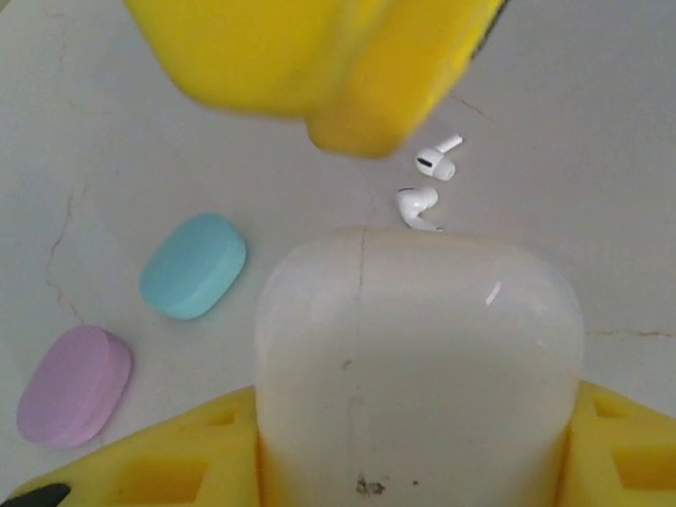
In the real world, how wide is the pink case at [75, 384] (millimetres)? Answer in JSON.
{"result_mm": 46}

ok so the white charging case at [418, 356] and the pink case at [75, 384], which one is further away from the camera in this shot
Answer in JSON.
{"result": "pink case"}

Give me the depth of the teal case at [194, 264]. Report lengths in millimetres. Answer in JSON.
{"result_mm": 295}

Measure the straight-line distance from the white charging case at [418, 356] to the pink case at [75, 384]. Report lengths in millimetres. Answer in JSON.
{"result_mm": 275}

